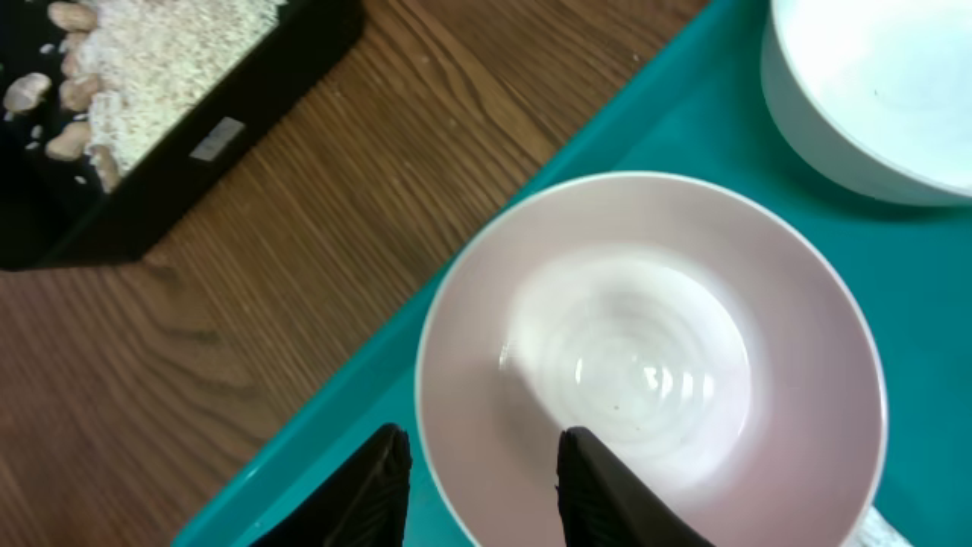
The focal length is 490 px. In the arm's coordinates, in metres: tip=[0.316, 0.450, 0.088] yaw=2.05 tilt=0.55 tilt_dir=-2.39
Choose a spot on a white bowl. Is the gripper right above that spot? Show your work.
White bowl: pixel (646, 318)
Going straight down, the gripper lands at: (517, 396)
Gap right in the image ≈ 0.042 m
Gap up in the image ≈ 0.027 m
Image right, in the arm's axes = (cos(yaw), sin(yaw)) = (cos(2.05), sin(2.05)) = (-0.461, 0.887)
Image up, in the arm's axes = (-sin(yaw), cos(yaw)) = (-0.887, -0.461)
Move = gap right * image right + gap up * image up = 0.042 * (-0.461, 0.887) + 0.027 * (-0.887, -0.461) = (-0.043, 0.025) m
Target = tip + move = (0.316, 0.450) + (-0.043, 0.025) = (0.273, 0.475) m
Length of the move = sqrt((-0.043)^2 + 0.025^2) = 0.050 m
Lined up (within 0.02 m)? 0.050 >= 0.02, so no
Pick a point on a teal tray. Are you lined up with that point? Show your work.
Teal tray: pixel (687, 123)
Going straight down, the gripper lands at: (517, 396)
Gap right in the image ≈ 0.061 m
Gap up in the image ≈ 0.099 m
Image right, in the arm's axes = (cos(yaw), sin(yaw)) = (cos(2.05), sin(2.05)) = (-0.461, 0.887)
Image up, in the arm's axes = (-sin(yaw), cos(yaw)) = (-0.887, -0.461)
Move = gap right * image right + gap up * image up = 0.061 * (-0.461, 0.887) + 0.099 * (-0.887, -0.461) = (-0.116, 0.008) m
Target = tip + move = (0.316, 0.450) + (-0.116, 0.008) = (0.200, 0.458) m
Length of the move = sqrt((-0.116)^2 + 0.008^2) = 0.116 m
Lined up (within 0.02 m)? 0.116 >= 0.02, so no
